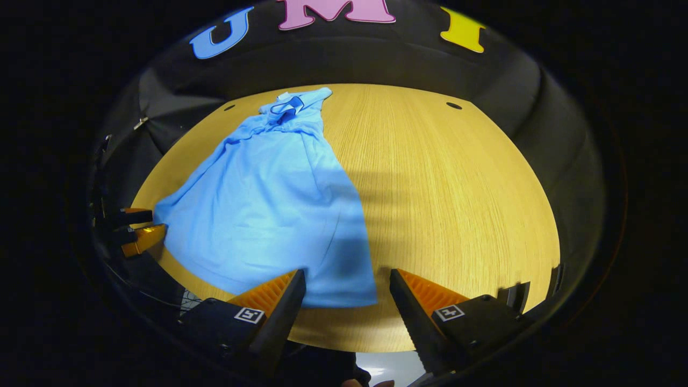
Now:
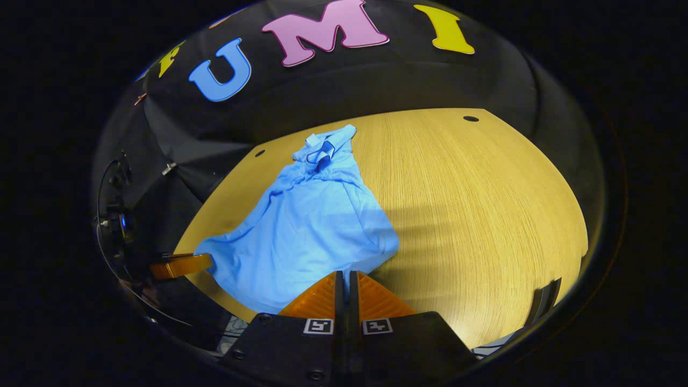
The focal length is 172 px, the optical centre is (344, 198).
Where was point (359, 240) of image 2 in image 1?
[308, 194]
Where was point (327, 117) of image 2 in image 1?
[306, 80]
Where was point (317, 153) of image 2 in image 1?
[283, 106]
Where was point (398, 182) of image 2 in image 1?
[361, 143]
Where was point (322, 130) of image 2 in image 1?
[297, 90]
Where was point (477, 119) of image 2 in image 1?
[460, 107]
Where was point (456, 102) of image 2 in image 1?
[443, 89]
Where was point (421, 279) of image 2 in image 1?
[370, 251]
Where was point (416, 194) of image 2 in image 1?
[378, 157]
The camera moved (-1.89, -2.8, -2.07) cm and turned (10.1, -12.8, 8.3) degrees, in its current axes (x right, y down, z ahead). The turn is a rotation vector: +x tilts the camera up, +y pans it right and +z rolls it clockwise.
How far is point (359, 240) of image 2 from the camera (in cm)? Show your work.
Match in image 1: (308, 194)
Lens distortion: too large to triangulate
Depth: about 21.5 cm
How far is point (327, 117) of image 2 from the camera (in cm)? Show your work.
Match in image 1: (306, 80)
Lens distortion: too large to triangulate
Depth: about 60.2 cm
